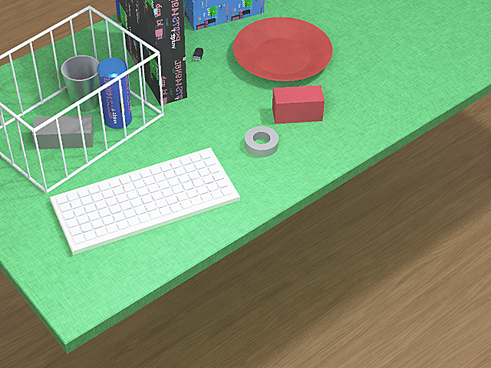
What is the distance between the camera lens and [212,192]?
1.65 meters

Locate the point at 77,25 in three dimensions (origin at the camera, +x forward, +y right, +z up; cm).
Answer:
(297.6, -52.4, 49.5)

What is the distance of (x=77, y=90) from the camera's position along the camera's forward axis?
5.742ft

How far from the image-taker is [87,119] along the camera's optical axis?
68.27 inches

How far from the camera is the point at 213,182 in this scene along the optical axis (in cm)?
165.9

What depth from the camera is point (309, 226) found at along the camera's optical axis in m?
2.44

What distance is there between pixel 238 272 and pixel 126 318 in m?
0.30

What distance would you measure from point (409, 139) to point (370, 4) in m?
0.39

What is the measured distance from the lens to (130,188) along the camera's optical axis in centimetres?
164.7

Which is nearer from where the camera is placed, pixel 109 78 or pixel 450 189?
pixel 109 78

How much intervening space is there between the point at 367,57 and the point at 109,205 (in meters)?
0.64

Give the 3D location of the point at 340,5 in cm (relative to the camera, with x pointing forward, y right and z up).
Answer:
(203.5, 20.2, 38.1)

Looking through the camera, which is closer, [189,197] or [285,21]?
[189,197]

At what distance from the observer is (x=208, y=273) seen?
233.2 centimetres

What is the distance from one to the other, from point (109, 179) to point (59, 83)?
26.5 centimetres

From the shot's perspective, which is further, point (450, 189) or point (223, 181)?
point (450, 189)

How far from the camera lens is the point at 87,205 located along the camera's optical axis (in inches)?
63.95
